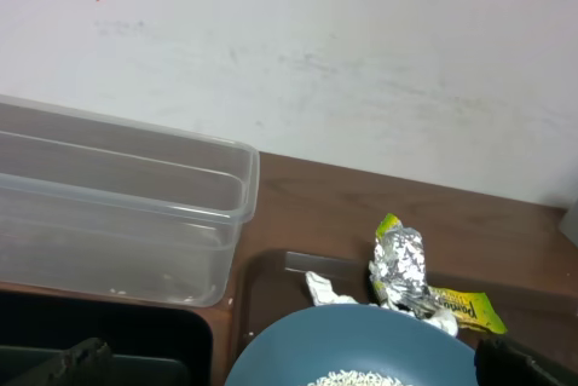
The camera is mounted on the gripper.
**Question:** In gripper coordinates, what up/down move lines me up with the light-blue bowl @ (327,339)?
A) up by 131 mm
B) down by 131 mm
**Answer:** B

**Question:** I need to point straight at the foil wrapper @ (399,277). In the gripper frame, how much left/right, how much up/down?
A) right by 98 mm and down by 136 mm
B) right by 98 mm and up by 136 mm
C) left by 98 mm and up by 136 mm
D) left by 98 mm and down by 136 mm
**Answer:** A

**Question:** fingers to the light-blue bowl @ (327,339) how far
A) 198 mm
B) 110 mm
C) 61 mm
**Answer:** A

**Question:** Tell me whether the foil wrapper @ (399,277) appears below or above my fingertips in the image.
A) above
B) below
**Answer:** A

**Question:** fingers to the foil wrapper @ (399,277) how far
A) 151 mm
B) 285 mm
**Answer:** B

